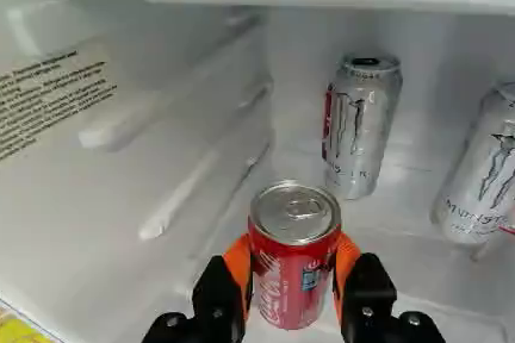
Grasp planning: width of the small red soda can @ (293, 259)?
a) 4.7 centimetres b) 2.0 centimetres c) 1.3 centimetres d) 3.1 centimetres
a) 4.7 centimetres
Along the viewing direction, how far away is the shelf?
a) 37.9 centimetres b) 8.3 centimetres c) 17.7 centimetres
a) 37.9 centimetres
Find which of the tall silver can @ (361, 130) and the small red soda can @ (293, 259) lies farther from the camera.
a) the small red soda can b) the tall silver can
b) the tall silver can
